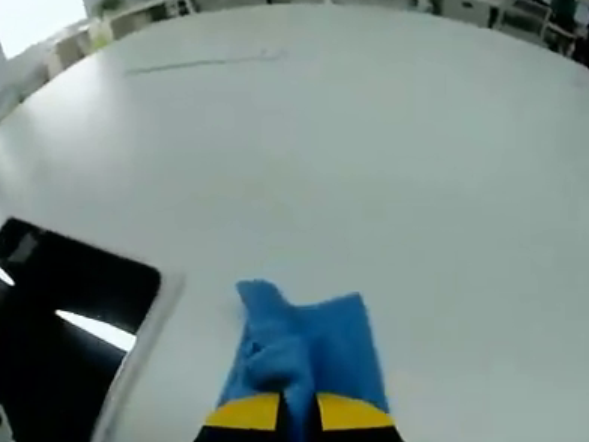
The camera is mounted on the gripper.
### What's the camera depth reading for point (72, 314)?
Approximately 14.5cm

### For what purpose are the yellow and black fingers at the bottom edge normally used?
Gripping and holding objects.

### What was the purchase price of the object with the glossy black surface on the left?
The photo cannot show its price.

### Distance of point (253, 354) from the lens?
Approximately 11.2cm

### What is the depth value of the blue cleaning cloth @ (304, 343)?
Approximately 10.8cm

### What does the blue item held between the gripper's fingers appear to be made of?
Soft fabric.

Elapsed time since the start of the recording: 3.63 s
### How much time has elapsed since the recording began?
3.63 s

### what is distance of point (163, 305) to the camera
Approximately 15.0cm

